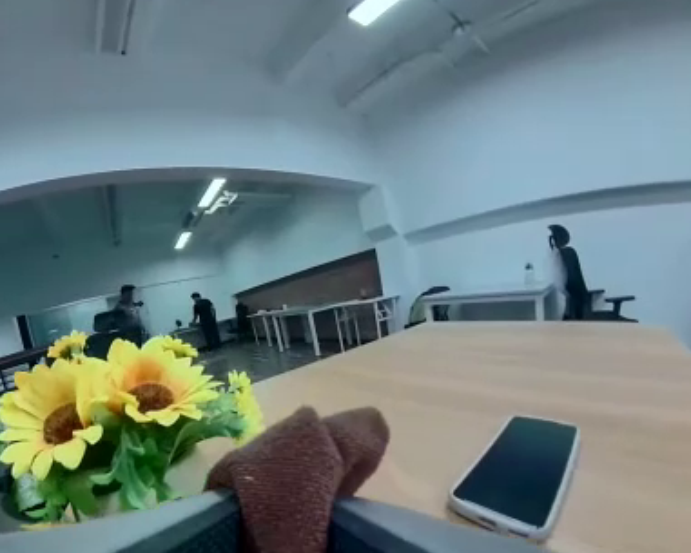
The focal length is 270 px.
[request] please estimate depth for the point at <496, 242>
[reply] About 108.8 in.
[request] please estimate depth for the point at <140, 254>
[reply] About 187.1 in.
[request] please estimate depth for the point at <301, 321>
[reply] About 204.3 in.
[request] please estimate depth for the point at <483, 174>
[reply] About 106.4 in.
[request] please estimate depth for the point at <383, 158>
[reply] About 135.7 in.
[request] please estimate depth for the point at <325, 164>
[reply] About 114.1 in.
